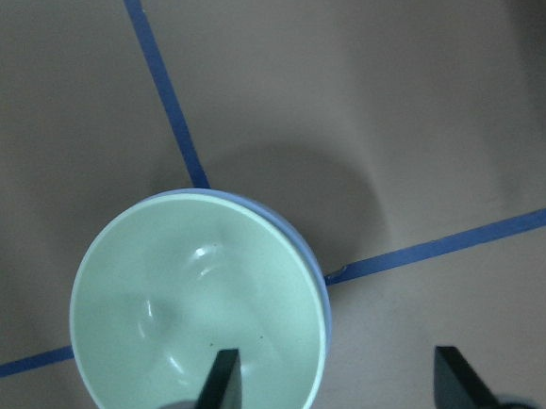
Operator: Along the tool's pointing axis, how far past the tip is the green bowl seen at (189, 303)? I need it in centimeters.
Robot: 11.8cm
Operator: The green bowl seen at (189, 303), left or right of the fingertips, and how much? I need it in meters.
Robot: Left by 0.085m
